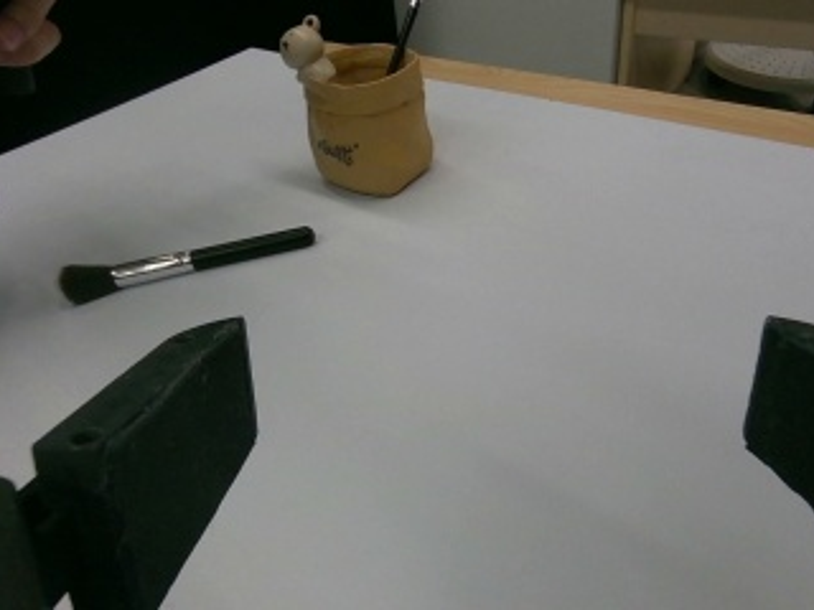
camera to the brush handle @ (212, 257) distance pls Answer: The estimated depth of the brush handle @ (212, 257) from the camera is 0.330m.
camera to the tan bag-shaped holder @ (370, 135) distance pls Answer: The estimated depth of the tan bag-shaped holder @ (370, 135) from the camera is 0.343m.
camera to the black makeup brush @ (87, 283) distance pls Answer: The estimated depth of the black makeup brush @ (87, 283) from the camera is 0.318m.
How much is the width of the tan bag-shaped holder @ (370, 135)? Answer: Side to side, the width of the tan bag-shaped holder @ (370, 135) is about 0.078m.
